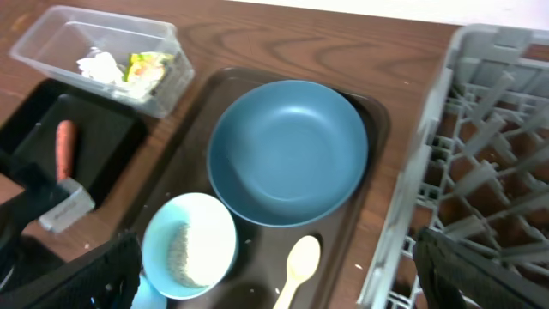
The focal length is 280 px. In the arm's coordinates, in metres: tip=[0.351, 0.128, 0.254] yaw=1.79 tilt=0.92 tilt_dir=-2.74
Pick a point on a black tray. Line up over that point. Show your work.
Black tray: pixel (244, 291)
Where the gripper would land: (324, 283)
Gap right in the image ≈ -0.094 m
Gap up in the image ≈ -0.009 m
Image right, in the arm's axes = (cos(yaw), sin(yaw)) = (cos(1.79), sin(1.79)) = (-0.217, 0.976)
Image up, in the arm's axes = (-sin(yaw), cos(yaw)) = (-0.976, -0.217)
Move = gap right × image right + gap up × image up = -0.094 × (-0.217, 0.976) + (-0.009) × (-0.976, -0.217) = (0.029, -0.090) m
New position = tip + move = (0.351, 0.128) + (0.029, -0.090) = (0.380, 0.038) m
Length of the move = √(0.029² + (-0.090)²) = 0.095 m
Lined up before the move (within 0.02 m)? 0.095 ≥ 0.02, so no
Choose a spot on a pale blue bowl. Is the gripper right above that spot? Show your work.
Pale blue bowl: pixel (191, 209)
Where the gripper would land: (324, 283)
Gap right in the image ≈ -0.160 m
Gap up in the image ≈ 0.087 m
Image right, in the arm's axes = (cos(yaw), sin(yaw)) = (cos(1.79), sin(1.79)) = (-0.217, 0.976)
Image up, in the arm's axes = (-sin(yaw), cos(yaw)) = (-0.976, -0.217)
Move = gap right × image right + gap up × image up = -0.160 × (-0.217, 0.976) + 0.087 × (-0.976, -0.217) = (-0.050, -0.175) m
New position = tip + move = (0.351, 0.128) + (-0.050, -0.175) = (0.301, -0.047) m
Length of the move = √((-0.050)² + (-0.175)²) = 0.182 m
Lined up (within 0.02 m)? 0.182 ≥ 0.02, so no
